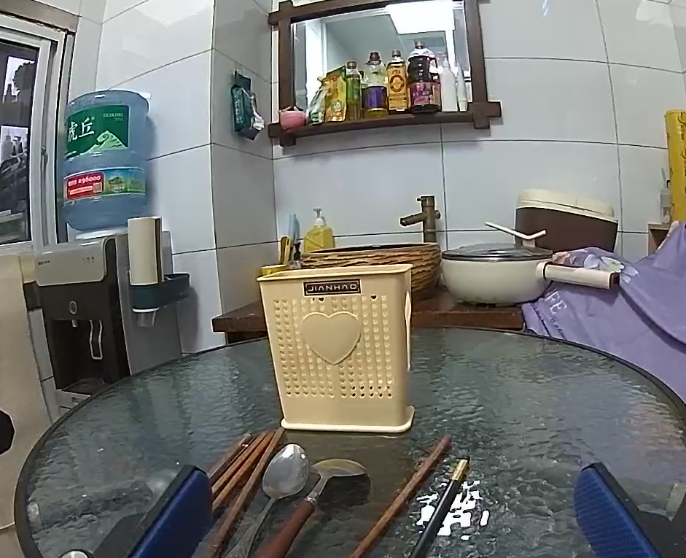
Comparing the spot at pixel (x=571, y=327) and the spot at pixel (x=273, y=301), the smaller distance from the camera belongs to the spot at pixel (x=273, y=301).
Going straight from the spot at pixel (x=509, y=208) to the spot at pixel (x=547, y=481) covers 121 cm.
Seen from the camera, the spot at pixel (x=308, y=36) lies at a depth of 151 cm.
